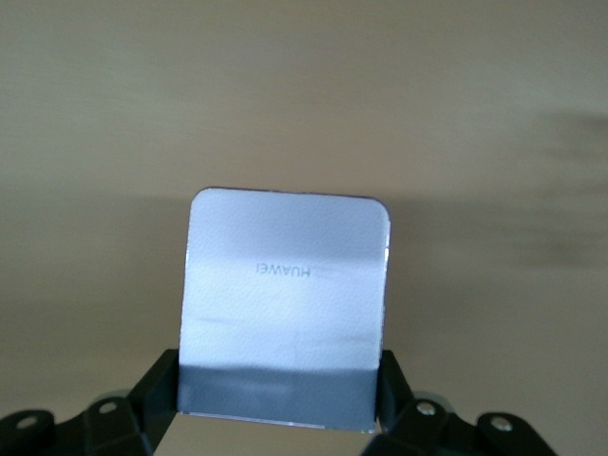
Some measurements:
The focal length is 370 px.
Query: What's the depth of the point at (413,368) in this frame?
Options: 26 centimeters | 15 centimeters
Result: 26 centimeters
Query: What's the depth of the point at (27,167) in this frame?
Options: 13 centimeters | 22 centimeters
Result: 22 centimeters
Query: How far off is the point at (382,225) from whoever took this picture?
Options: 24 centimeters | 8 centimeters | 13 centimeters | 4 centimeters
Result: 13 centimeters
Query: How distant is the point at (594,294) from the point at (494,427)?
Options: 13 centimeters | 23 centimeters
Result: 23 centimeters
